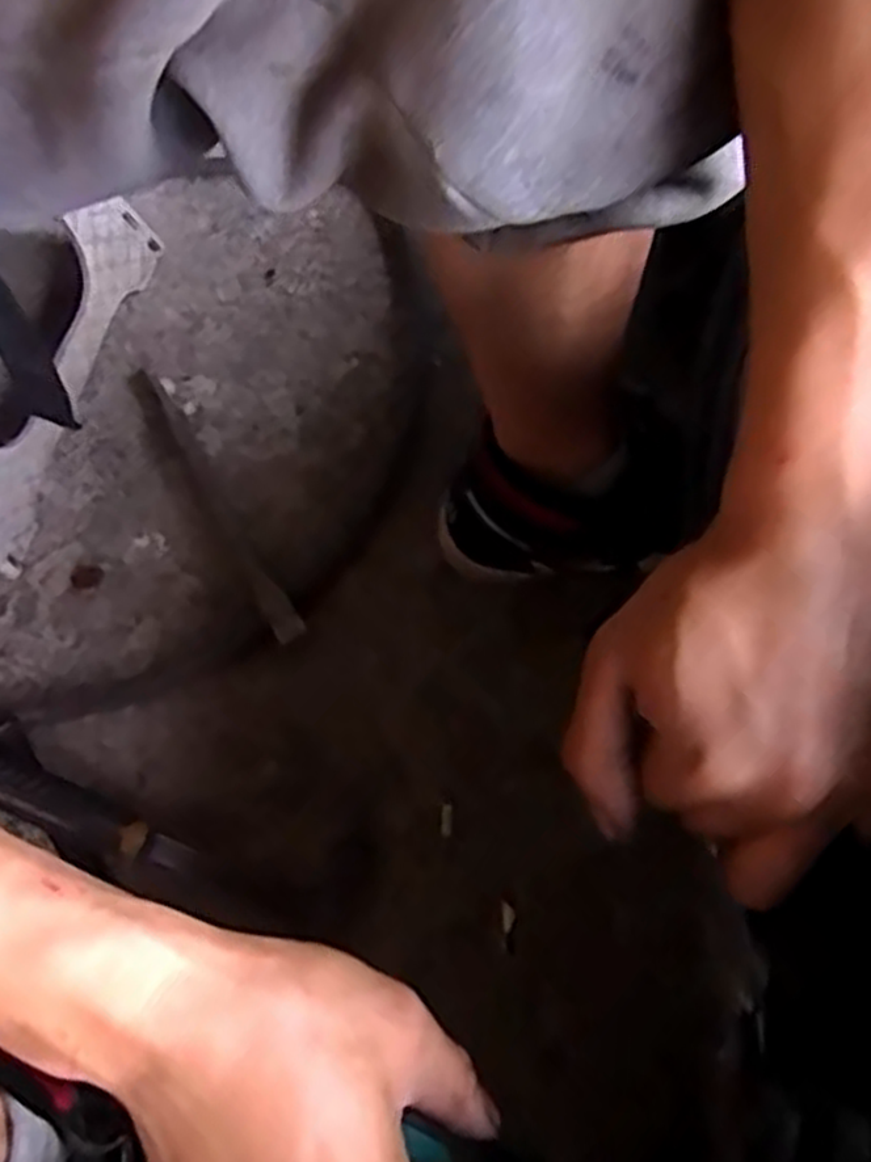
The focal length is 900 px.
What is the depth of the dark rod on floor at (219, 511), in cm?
64.1
